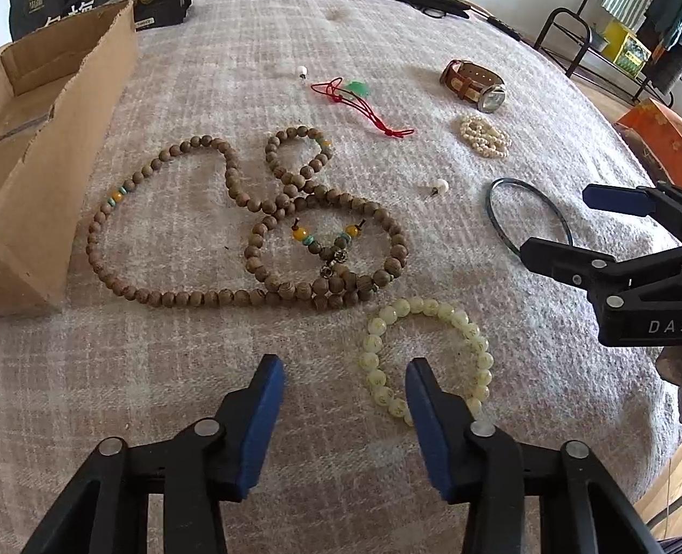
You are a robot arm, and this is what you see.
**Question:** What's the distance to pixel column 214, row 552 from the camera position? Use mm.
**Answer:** Depth: 40 mm.

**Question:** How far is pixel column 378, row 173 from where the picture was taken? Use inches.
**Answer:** Its depth is about 7.1 in.

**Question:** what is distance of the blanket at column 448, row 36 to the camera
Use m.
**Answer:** Approximately 0.322 m.

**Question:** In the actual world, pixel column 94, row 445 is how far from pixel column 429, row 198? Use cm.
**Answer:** Straight line: 20.6 cm.

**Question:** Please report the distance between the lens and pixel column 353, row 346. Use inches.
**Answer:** Around 5.3 in.

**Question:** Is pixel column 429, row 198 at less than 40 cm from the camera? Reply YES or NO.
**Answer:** YES.

